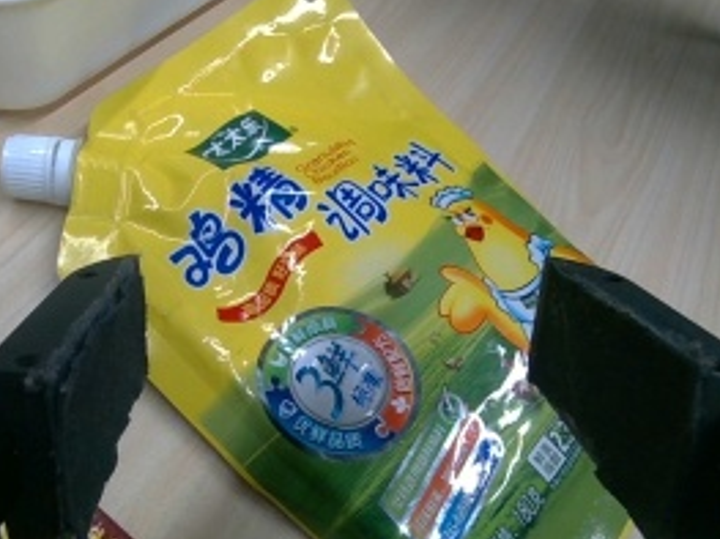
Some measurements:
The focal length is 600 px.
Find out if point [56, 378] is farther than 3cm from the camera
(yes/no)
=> yes
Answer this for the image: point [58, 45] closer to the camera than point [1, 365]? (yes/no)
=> no
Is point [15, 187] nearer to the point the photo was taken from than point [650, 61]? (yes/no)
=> yes
